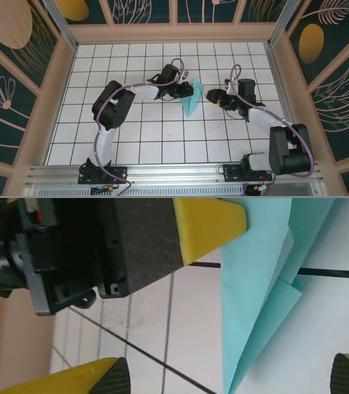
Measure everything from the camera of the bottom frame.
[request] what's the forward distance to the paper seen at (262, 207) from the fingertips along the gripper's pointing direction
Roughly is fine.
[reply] ~9 cm
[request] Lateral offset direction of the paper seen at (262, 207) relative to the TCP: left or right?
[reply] right
